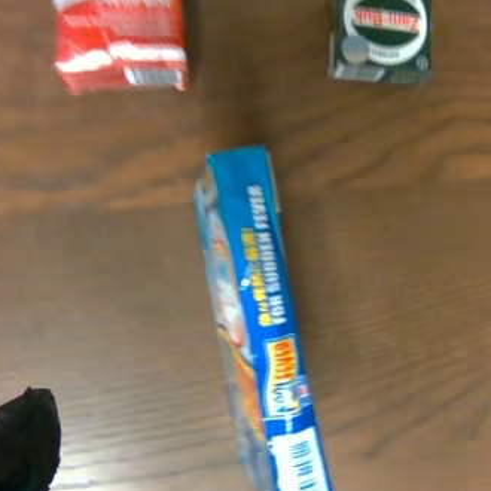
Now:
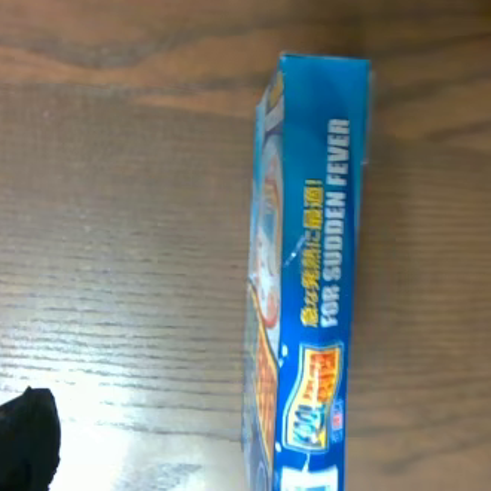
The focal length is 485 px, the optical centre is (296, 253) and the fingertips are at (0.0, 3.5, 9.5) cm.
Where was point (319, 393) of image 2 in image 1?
[285, 372]
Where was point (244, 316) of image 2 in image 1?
[220, 356]
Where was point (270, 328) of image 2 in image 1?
[241, 346]
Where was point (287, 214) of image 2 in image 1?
[235, 256]
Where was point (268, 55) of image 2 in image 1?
[194, 154]
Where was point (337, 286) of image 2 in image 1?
[279, 295]
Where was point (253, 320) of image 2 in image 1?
[227, 352]
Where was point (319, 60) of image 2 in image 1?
[232, 151]
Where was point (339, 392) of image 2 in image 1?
[300, 370]
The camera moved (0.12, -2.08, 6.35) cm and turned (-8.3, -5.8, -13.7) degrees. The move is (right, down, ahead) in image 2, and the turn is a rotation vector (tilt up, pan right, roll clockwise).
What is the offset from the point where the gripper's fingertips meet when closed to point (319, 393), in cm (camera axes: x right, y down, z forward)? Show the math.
In image 1: (285, 372)
Lens distortion: small
Without the rotation = (285, 372) rotated by (8.3, 5.8, 13.7) degrees = (314, 300)
Shift in y = 300 - 393 = -93 px
Pixels from centre = 300 - 253 = 47 px
Depth = (focal length * move down - pixels from centre * move ahead) / shift = (485 * (-2.08) - 47 * 6.35) / (-93) = (-1008.8 - 298.45) / (-93) = -1307.25 / (-93) = 14.1 cm
Right of the camera = (x - centre x) * depth / focal length = (319 - 296) * 14.1 / 485 = 0.7 cm
Down from the camera = (y - centre y) * depth / focal length = (393 - 253) * 14.1 / 485 = 4.1 cm
Offset = (right, down, depth) - fingertips = (0.7, 4.1, 14.1) - (0.0, 3.5, 9.5) = (0.7, 0.6, 4.6) cm
Would closing now pinch that exact spot? no
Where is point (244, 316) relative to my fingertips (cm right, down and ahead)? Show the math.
In image 1: (220, 356)
Lens distortion: small
Without the rotation = (220, 356) rotated by (8.3, 5.8, 13.7) degrees = (257, 270)
Shift in y = 270 - 316 = -46 px
Pixels from centre = 270 - 253 = 17 px
Depth = (focal length * move down - pixels from centre * move ahead) / shift = (485 * (-2.08) - 17 * 6.35) / (-46) = (-1008.8 - 107.95) / (-46) = -1116.75 / (-46) = 24.3 cm
Right of the camera = (x - centre x) * depth / focal length = (244 - 296) * 24.3 / 485 = -2.6 cm
Down from the camera = (y - centre y) * depth / focal length = (316 - 253) * 24.3 / 485 = 3.2 cm
Offset = (right, down, depth) - fingertips = (-2.6, 3.2, 24.3) - (0.0, 3.5, 9.5) = (-2.6, -0.3, 14.8) cm
Would closing now pinch that exact spot? no
